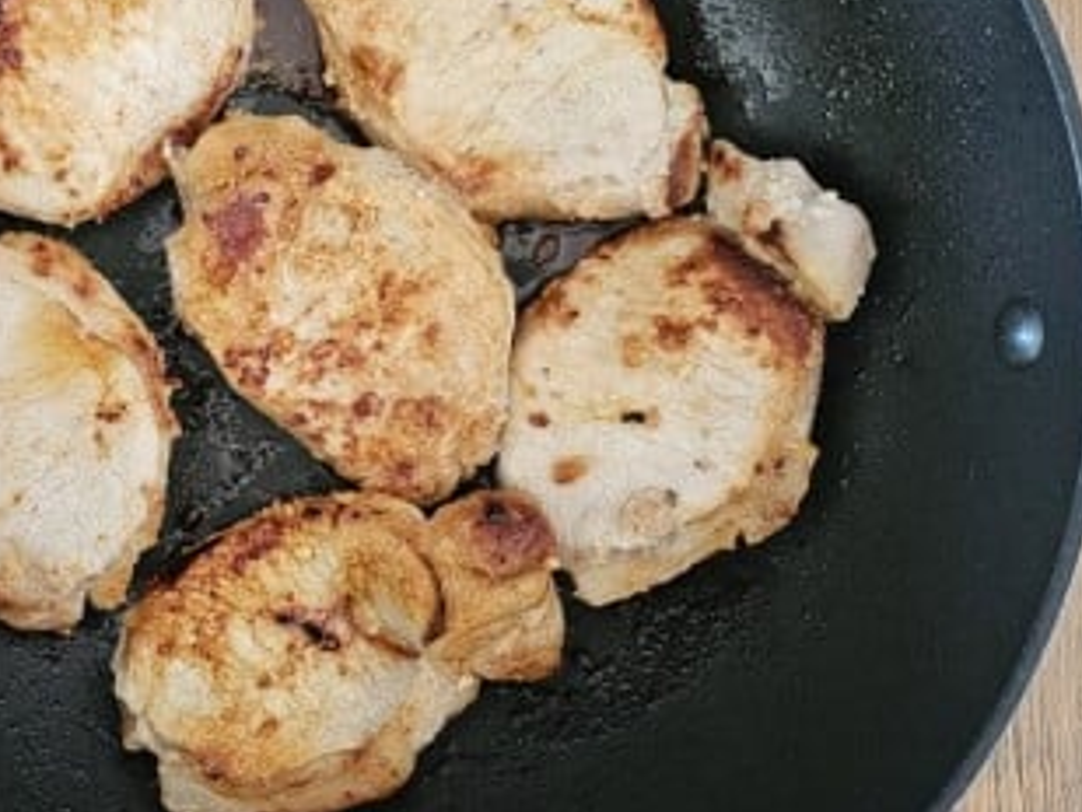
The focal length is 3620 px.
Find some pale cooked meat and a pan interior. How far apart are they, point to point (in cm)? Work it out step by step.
Pale cooked meat: pixel (323, 652), depth ≈ 74.1 cm
Pan interior: pixel (15, 743), depth ≈ 76.3 cm
Difference across the image ≈ 6.8 cm
Depth difference = 76.3 − 74.1 = 2.2 cm
Straight-line distance = √(difference across the image² + depth difference²) = √(6.8² + 2.2²) = 7.1 cm
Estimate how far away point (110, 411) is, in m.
0.743
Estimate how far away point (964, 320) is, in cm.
73.0
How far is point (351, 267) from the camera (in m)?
0.742
